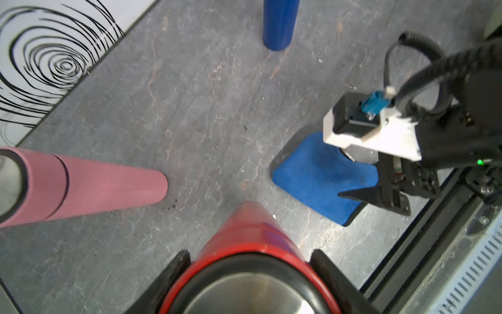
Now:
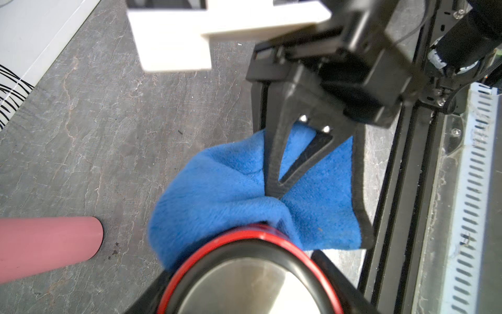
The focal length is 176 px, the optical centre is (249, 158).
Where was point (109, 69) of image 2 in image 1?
[195, 42]
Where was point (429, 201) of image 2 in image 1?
[433, 265]
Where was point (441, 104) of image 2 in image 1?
[483, 191]
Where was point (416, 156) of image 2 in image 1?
[439, 225]
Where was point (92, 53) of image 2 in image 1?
[182, 18]
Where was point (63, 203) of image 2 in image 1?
[139, 152]
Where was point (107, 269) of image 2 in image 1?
[165, 216]
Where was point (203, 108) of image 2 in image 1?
[270, 112]
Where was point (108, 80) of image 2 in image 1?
[192, 53]
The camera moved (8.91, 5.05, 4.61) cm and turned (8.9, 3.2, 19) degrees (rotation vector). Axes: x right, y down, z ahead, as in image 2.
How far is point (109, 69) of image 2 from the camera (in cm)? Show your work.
Match in image 1: (195, 42)
Lens distortion: small, but non-square pixels can throw off triangulation
Depth ≈ 37.5 cm
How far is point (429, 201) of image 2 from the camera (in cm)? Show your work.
Match in image 1: (433, 265)
Lens distortion: small, but non-square pixels can throw off triangulation
Depth ≈ 26.3 cm
